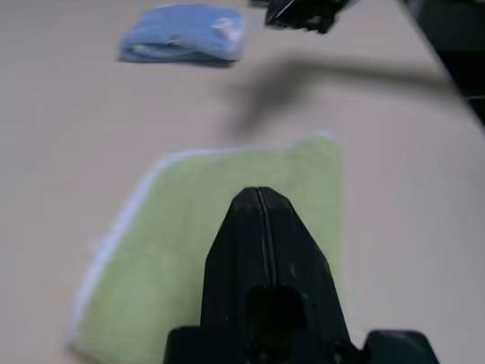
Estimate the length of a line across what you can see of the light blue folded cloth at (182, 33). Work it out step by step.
Real size ≈ 12.5 cm
Opposite edges: (128, 32), (244, 35)
Apparent size = √((244 - 128)² + (35 - 32)²) = 116 px
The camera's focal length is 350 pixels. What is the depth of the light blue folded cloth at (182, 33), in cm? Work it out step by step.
Distance from the camera = focal length × real size / apparent size = 350 × 12.5 / 116 = 37.7 cm
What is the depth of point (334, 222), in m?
0.228
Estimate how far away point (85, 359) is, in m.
0.162
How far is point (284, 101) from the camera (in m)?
0.331
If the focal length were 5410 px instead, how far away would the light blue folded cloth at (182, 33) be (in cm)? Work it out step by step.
Distance from the camera = focal length × real size / apparent size = 5410 × 12.5 / 116 = 583.0 cm
